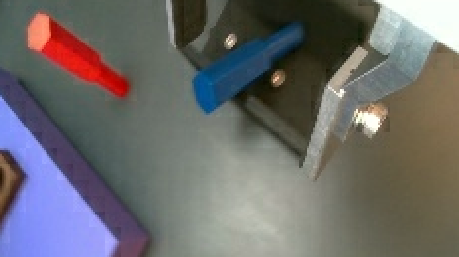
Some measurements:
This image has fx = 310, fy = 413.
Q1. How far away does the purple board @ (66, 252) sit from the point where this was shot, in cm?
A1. 24.6 cm.

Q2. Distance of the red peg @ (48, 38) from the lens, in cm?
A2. 21.6 cm.

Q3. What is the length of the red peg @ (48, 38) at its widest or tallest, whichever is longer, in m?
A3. 0.096 m.

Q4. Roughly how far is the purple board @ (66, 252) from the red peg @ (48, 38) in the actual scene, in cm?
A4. 12.4 cm.

